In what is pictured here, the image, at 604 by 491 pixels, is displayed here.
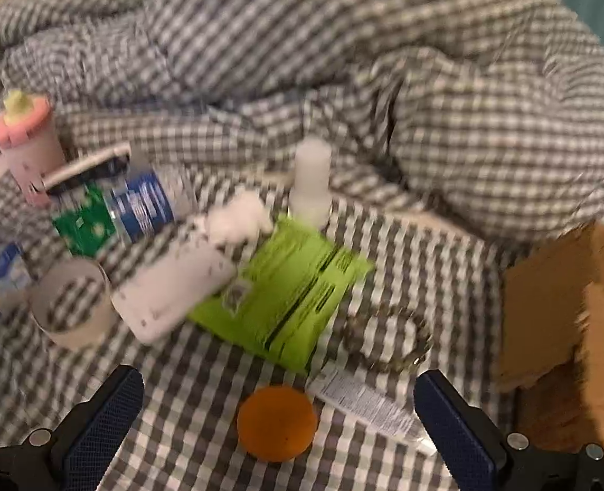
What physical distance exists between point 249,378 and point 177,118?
317 mm

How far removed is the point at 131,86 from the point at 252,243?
24.0 centimetres

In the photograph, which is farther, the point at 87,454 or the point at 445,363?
the point at 445,363

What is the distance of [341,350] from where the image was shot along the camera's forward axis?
10.40 inches

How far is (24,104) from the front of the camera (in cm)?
25.1

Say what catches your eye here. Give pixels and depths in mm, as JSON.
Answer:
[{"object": "orange disc", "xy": [276, 423], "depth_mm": 191}]

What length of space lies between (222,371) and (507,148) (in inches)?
13.04

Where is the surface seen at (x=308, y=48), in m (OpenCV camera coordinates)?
(0.009, -0.194, 0.280)

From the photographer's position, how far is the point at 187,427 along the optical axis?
203 mm

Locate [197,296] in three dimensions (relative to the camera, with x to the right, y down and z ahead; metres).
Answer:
(-0.087, 0.042, 0.258)

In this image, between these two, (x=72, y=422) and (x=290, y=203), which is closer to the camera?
(x=72, y=422)

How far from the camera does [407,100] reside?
28.7 cm

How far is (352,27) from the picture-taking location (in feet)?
0.829

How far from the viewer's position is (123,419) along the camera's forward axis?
8.0 cm

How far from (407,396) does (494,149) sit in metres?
0.243

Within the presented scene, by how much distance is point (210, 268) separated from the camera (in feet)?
0.910

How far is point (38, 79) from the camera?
0.335 metres

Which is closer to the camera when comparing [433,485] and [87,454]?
[87,454]
